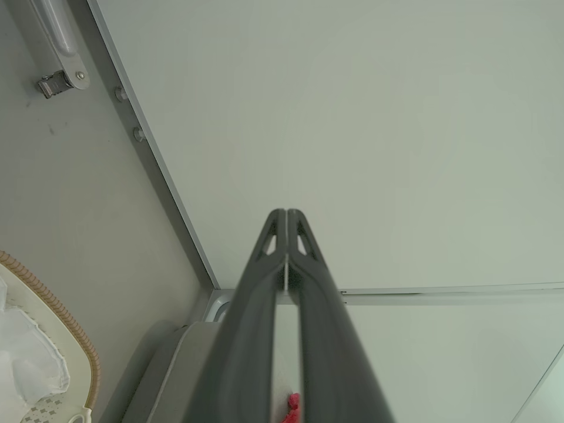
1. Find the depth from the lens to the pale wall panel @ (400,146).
Close to 60.1 cm.
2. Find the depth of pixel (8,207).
Close to 42.0 cm.
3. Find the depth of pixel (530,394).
Close to 101.8 cm.
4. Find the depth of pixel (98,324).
Close to 57.0 cm.
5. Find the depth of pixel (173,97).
Close to 60.2 cm.
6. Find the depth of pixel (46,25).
Close to 41.9 cm.
